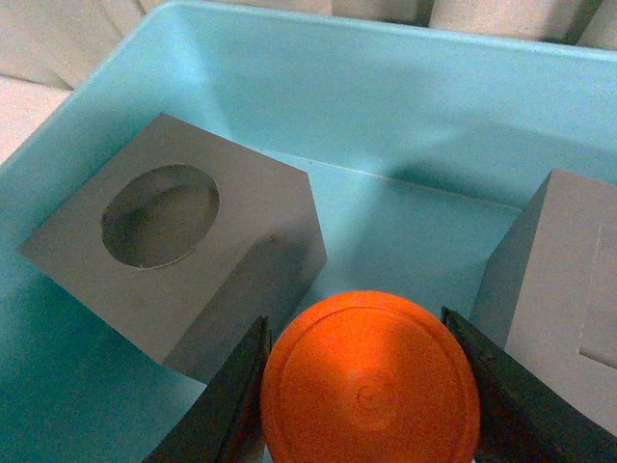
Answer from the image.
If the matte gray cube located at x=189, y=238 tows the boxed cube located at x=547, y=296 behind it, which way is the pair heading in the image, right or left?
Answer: left
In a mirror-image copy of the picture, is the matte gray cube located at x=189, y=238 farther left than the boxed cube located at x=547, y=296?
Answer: no
